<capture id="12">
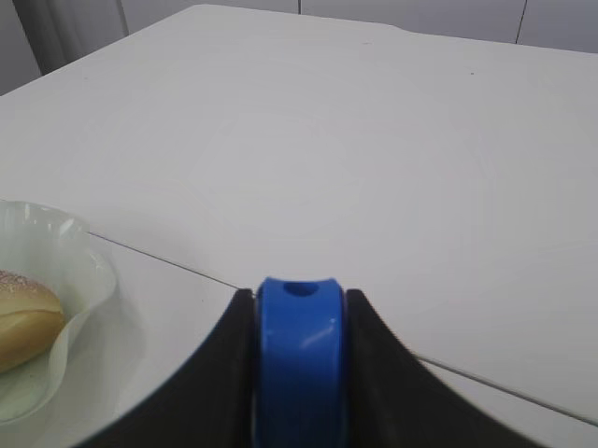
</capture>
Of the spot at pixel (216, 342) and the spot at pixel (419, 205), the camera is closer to the spot at pixel (216, 342).
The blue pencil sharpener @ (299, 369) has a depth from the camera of 9 cm.
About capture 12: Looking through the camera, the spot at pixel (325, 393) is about 9 cm away.
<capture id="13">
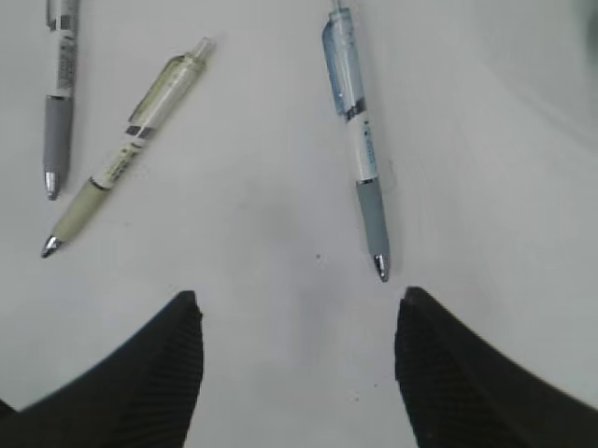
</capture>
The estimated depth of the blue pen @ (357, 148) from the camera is 23 cm.
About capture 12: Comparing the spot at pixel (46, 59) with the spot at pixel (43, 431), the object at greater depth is the spot at pixel (46, 59).
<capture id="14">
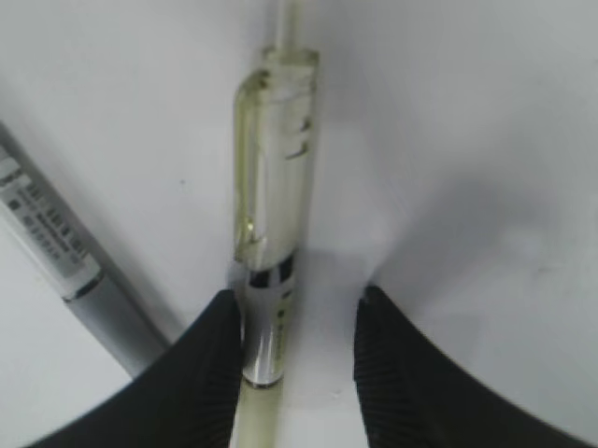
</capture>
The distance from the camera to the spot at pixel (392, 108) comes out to 9 cm.
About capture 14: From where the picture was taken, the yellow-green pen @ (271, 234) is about 10 cm away.
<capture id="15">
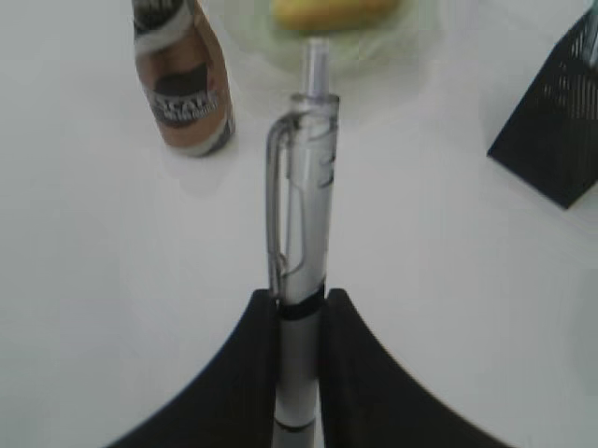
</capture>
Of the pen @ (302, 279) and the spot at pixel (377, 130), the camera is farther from the spot at pixel (377, 130).
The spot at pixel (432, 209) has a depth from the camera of 34 cm.
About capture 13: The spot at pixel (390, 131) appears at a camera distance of 24 cm.
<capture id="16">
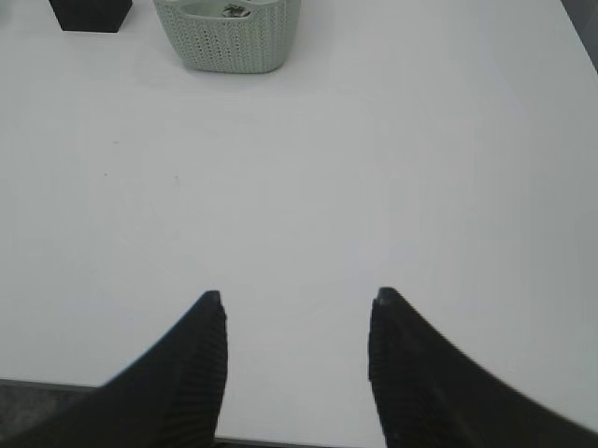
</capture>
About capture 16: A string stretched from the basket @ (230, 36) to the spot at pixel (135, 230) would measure 22 cm.
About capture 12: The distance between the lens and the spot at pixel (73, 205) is 43 cm.
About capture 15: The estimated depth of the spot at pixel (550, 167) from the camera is 33 cm.
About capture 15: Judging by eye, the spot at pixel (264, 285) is 31 cm from the camera.
